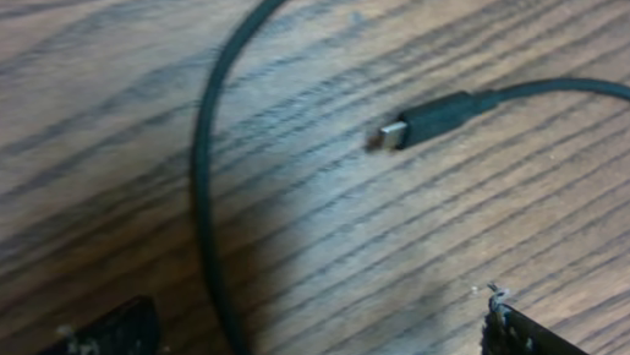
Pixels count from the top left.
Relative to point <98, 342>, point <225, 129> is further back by 3.5cm.
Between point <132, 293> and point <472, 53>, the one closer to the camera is point <132, 293>.
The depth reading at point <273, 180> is 10.8cm.
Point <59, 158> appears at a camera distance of 9.8cm.
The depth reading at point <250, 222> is 10.6cm.
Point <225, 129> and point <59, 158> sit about 4.0cm from each other.
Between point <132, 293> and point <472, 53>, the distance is 11.9cm.
